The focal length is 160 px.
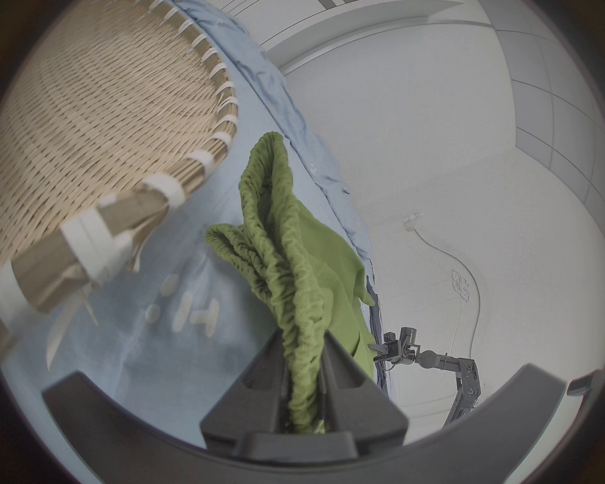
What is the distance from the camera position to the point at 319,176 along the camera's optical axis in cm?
53.9

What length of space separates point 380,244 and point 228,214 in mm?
1345

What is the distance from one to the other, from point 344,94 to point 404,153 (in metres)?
0.807

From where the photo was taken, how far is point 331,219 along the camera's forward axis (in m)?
0.581

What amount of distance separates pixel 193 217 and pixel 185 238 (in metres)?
0.020

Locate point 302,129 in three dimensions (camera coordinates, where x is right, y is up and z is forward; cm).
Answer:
(0.0, 37.6, 47.8)

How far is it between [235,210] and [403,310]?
1.099m

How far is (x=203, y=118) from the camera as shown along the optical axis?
0.094 meters

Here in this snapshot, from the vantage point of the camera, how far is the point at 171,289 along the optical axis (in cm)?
8.2

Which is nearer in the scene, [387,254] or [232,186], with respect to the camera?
[232,186]

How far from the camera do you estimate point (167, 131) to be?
0.086 metres

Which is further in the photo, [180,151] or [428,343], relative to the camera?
[428,343]

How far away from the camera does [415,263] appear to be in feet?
3.305

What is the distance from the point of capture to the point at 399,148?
1.306m

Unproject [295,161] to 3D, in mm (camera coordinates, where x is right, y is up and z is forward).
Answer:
(-21, 228, 432)

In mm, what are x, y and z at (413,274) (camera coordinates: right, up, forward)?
(758, -219, 972)

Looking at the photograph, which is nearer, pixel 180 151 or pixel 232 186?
pixel 180 151

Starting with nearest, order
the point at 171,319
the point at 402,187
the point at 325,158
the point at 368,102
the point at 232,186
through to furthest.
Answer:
the point at 171,319
the point at 232,186
the point at 325,158
the point at 368,102
the point at 402,187

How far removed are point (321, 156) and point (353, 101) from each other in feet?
3.521

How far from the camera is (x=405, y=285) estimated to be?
3.162 ft

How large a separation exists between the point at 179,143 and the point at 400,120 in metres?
1.751

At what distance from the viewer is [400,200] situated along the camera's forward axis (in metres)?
1.476

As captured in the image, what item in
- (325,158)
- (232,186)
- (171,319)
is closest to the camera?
(171,319)
